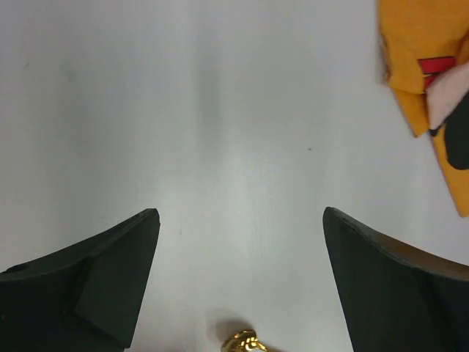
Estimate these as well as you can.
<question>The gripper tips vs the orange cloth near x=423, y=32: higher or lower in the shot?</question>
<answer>lower</answer>
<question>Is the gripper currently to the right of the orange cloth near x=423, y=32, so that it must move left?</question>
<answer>no</answer>
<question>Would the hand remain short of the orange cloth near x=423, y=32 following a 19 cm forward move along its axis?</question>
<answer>yes</answer>
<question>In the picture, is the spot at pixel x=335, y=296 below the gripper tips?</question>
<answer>yes</answer>
